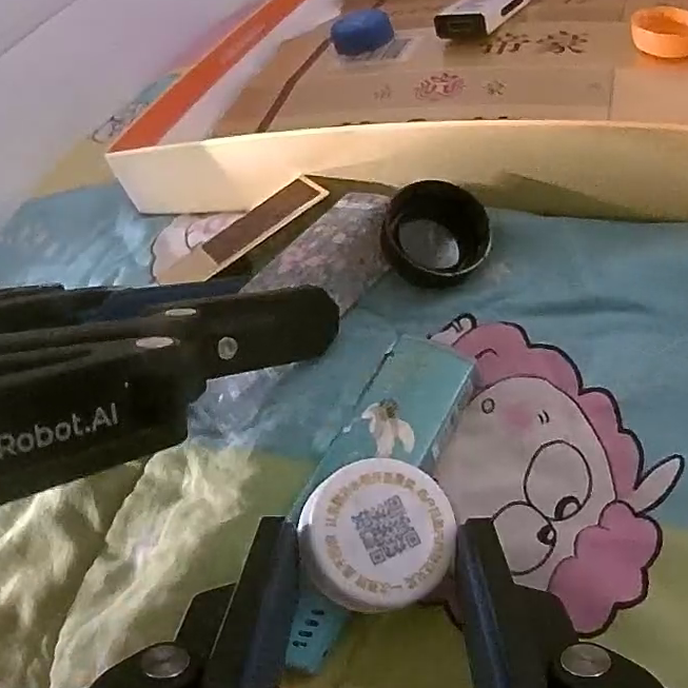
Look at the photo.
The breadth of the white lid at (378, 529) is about 2.9 centimeters.
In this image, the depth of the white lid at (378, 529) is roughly 11.7 centimeters.
